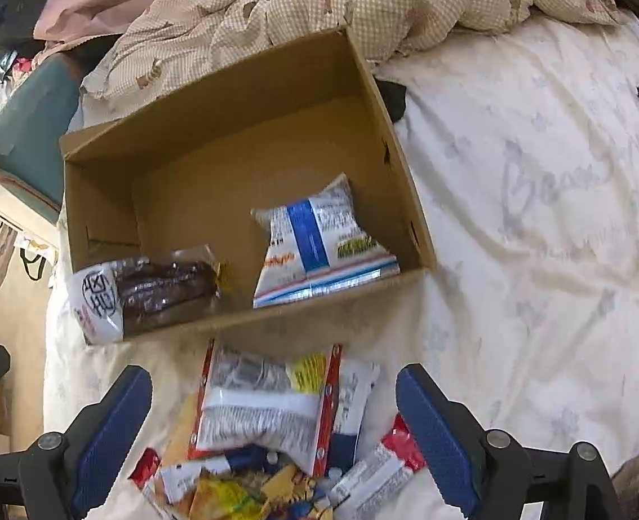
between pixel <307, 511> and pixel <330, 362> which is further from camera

Pixel <330, 362>.

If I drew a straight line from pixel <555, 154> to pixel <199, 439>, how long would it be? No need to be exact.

16 inches or so.

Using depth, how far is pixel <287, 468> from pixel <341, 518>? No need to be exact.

About 2 inches, straight-line.

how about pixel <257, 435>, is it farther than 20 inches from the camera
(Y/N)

N

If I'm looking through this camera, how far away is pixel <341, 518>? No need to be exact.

Looks like 8 inches.

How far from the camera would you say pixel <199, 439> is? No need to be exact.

It's 9 inches away.

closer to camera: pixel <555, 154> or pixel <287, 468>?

The nearer one is pixel <287, 468>.

